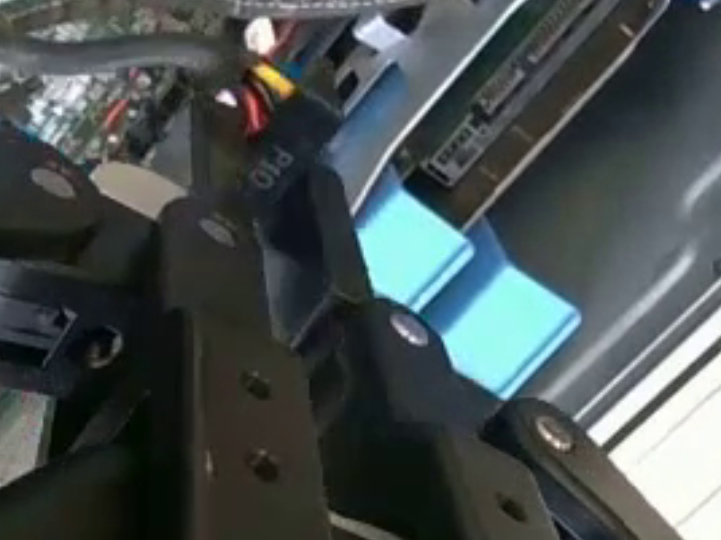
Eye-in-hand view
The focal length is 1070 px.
Prompt: Report the depth difference of the spot at pixel (490, 92) with respect to the spot at pixel (316, 124). In millimetres, please.
Response: 56 mm.

Prompt: distance camera the spot at pixel (456, 412)
In millimetres, please.
Response: 119 mm.

Prompt: If I'm looking through this camera, how far away is the spot at pixel (248, 264)? In millimetres, please.
Response: 118 mm.

Prompt: What's the distance to the spot at pixel (189, 533) from the camera position? In millimetres, please.
Response: 74 mm.

Prompt: Taking depth into account, what's the distance between the spot at pixel (316, 124) and the spot at pixel (456, 412)? In millimetres, please.
Response: 56 mm.

